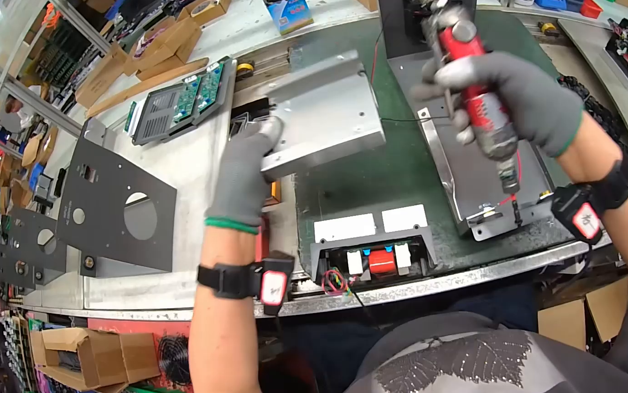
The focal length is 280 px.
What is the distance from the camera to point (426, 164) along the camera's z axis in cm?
41.8

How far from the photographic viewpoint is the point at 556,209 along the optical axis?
0.590 ft

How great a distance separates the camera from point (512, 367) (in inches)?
6.69

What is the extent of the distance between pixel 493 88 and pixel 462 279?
0.271 metres

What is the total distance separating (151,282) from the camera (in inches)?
20.24

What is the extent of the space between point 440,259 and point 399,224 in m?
0.132

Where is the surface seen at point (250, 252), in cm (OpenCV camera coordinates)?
(-7.0, 5.9, 29.5)

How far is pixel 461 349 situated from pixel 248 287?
23.7 centimetres

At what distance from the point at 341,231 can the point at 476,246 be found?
8.31 inches

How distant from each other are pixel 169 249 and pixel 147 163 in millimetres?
276

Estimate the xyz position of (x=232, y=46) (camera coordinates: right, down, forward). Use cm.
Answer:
(-24.8, -43.2, 70.5)

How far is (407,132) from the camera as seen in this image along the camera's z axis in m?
0.440

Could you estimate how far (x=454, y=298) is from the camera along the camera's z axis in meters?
0.477

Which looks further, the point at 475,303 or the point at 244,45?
the point at 244,45

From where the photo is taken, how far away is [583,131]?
0.146 m

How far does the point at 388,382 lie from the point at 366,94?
0.306 m

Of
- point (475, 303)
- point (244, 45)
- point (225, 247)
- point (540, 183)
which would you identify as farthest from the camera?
point (244, 45)

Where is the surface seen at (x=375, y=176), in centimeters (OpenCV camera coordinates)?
(9.6, -3.3, 43.6)

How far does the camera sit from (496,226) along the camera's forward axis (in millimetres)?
287

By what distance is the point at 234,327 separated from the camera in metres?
0.257

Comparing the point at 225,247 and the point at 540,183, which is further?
the point at 540,183

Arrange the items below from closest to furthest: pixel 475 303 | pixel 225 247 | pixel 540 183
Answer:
pixel 225 247
pixel 540 183
pixel 475 303

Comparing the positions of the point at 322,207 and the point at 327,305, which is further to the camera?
the point at 322,207
